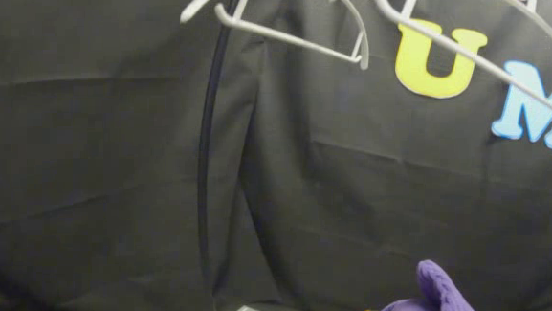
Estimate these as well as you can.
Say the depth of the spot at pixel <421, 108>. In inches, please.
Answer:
36.6 inches.
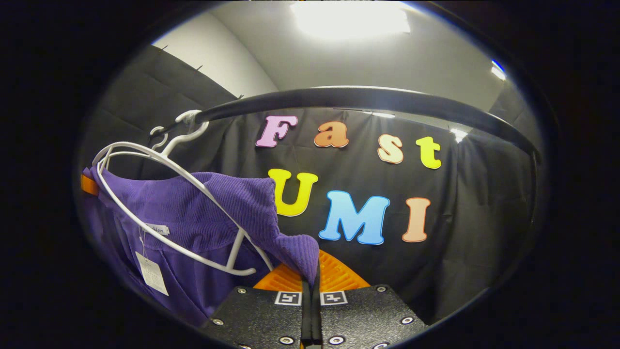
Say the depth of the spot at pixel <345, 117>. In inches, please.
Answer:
43.1 inches.
